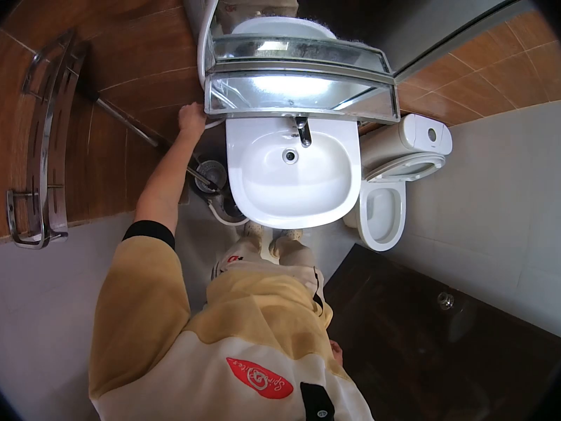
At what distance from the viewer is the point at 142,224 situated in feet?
0.811

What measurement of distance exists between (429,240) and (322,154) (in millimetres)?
850

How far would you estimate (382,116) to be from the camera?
0.478 meters

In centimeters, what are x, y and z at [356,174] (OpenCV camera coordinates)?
(25.6, -12.1, 68.4)

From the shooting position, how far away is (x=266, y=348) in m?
0.237

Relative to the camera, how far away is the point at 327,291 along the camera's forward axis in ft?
4.577

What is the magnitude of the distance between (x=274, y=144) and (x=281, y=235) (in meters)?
0.831

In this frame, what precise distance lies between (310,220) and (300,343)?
1.456 ft

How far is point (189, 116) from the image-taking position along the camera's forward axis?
46.5cm

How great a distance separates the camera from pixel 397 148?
791 mm

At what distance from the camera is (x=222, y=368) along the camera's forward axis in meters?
0.162

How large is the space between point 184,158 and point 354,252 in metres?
1.341

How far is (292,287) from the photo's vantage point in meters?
0.521

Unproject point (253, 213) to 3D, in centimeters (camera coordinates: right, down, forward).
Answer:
(-8.2, 1.0, 65.1)

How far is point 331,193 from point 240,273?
0.430 metres

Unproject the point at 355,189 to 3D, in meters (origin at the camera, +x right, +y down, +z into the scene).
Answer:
(0.255, -0.070, 0.697)

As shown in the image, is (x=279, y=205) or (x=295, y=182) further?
(x=295, y=182)

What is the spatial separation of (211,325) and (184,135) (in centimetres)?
39.8

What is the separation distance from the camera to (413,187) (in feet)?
3.679
